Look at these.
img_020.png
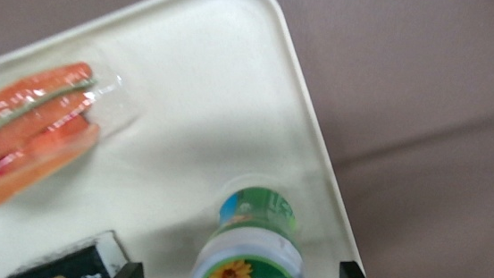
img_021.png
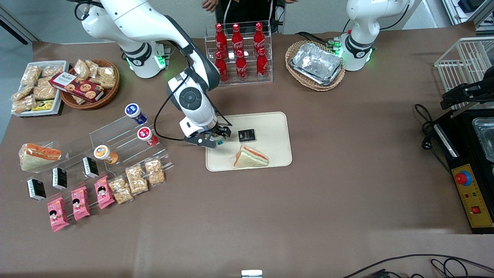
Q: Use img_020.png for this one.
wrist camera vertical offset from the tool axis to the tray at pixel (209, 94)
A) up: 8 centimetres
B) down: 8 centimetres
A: A)
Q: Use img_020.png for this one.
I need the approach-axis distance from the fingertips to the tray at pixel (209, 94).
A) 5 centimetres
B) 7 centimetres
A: B)
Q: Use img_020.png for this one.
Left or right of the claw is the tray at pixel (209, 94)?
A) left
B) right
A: A)
